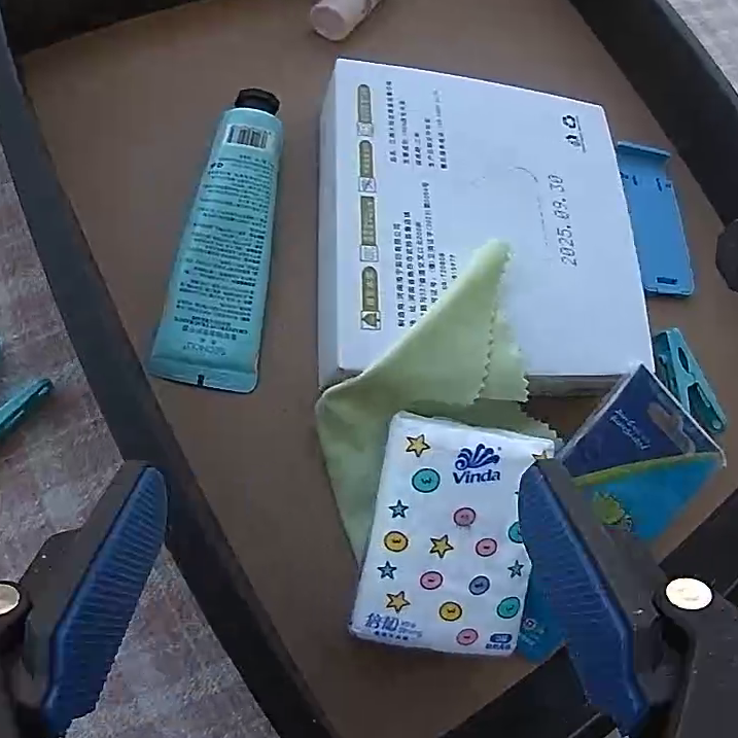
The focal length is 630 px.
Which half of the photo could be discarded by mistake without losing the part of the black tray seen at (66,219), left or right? right
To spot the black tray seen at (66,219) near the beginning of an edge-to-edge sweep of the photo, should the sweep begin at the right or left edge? left
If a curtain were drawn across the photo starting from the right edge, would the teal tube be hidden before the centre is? no
